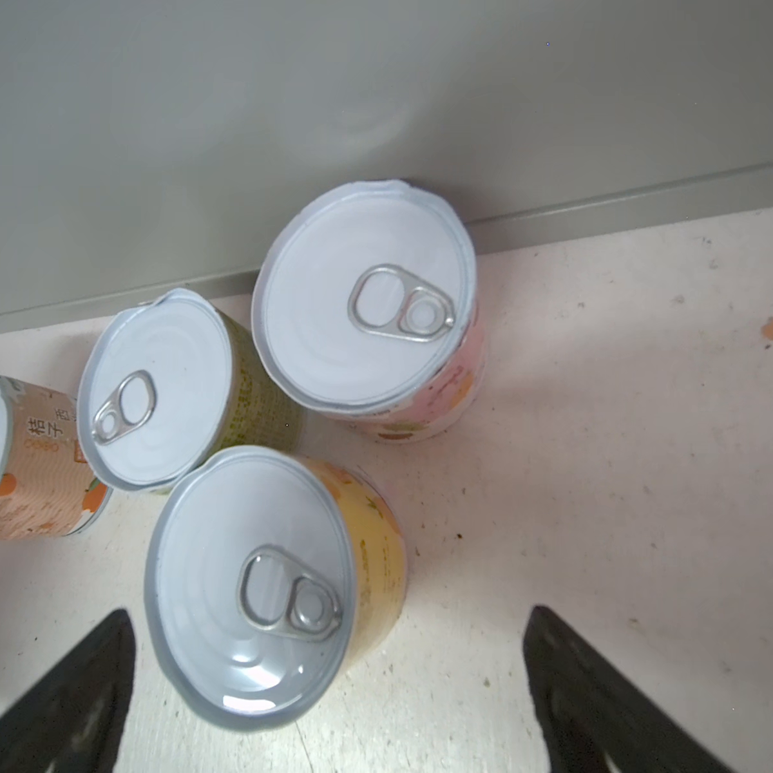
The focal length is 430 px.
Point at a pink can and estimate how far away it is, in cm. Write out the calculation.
Location: (366, 320)
Opposite edges: (253, 328), (476, 301)
Apparent size = sqrt((476 - 253)**2 + (328 - 301)**2) = 225 px
Real size ~ 7.4 cm
Distance = focal length * real size / apparent size = 430 * 7.4 / 225 = 14.1 cm
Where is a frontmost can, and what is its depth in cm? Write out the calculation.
Location: (276, 562)
Opposite edges: (175, 486), (347, 665)
Apparent size = sqrt((347 - 175)**2 + (665 - 486)**2) = 248 px
Real size ~ 7.6 cm
Distance = focal length * real size / apparent size = 430 * 7.6 / 248 = 13.2 cm
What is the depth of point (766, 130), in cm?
12.4
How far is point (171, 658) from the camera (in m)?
0.136
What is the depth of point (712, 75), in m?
0.109
